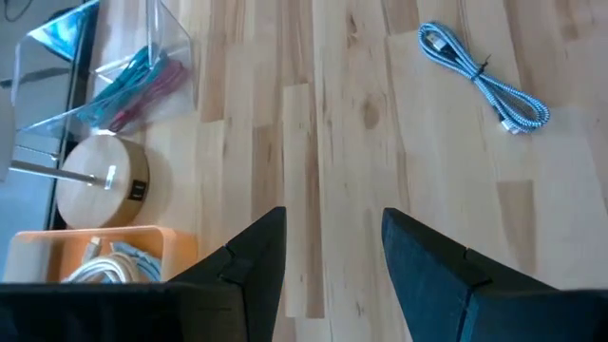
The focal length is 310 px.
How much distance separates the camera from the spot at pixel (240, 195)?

Approximately 391mm.

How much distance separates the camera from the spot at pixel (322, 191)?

Approximately 359mm.

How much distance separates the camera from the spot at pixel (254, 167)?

Approximately 393mm.

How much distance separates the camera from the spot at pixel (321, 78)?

Approximately 391mm.

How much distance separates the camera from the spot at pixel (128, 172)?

Approximately 414mm.

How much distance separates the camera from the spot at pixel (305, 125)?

Approximately 383mm.

